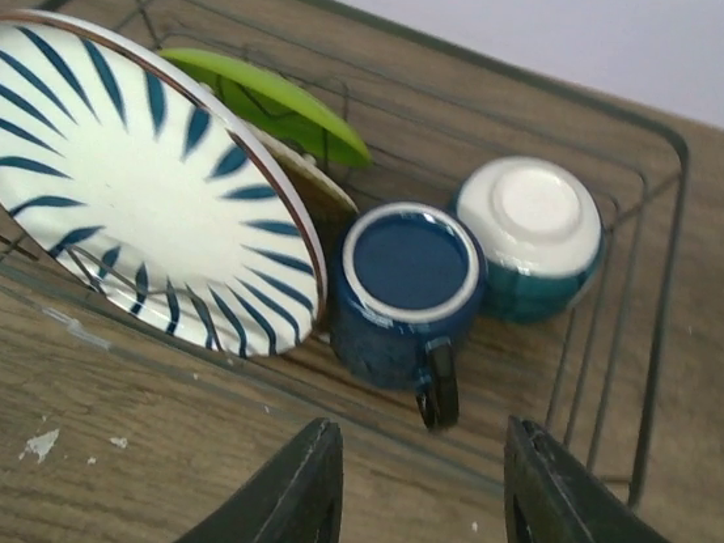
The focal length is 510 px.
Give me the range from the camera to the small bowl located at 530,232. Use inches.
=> 12.3
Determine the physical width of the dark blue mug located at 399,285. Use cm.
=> 7.0
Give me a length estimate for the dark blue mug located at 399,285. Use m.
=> 0.110
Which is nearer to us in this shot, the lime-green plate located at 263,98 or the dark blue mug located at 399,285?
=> dark blue mug
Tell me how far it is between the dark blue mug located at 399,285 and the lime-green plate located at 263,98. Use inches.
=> 5.8
